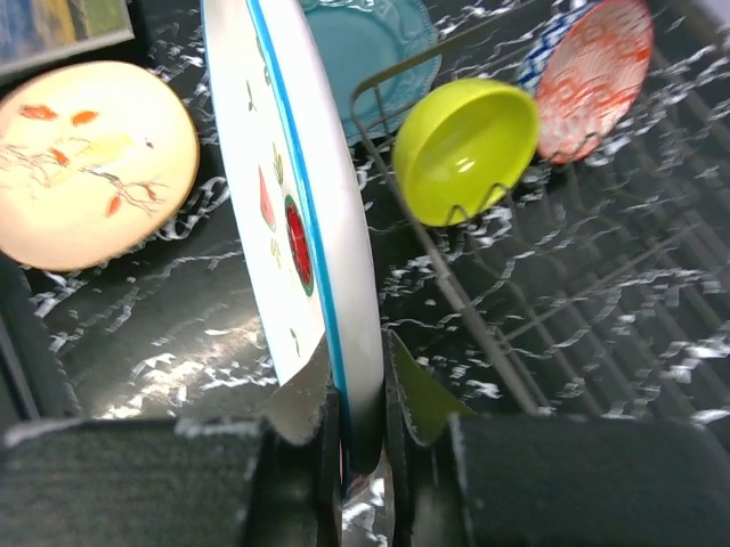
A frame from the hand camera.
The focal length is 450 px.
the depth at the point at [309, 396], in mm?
88 mm

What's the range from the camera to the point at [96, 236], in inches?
15 in

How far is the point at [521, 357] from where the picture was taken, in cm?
36 cm

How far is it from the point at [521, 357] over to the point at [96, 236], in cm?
37 cm

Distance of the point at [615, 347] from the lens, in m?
0.36 m

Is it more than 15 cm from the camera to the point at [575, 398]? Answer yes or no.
yes

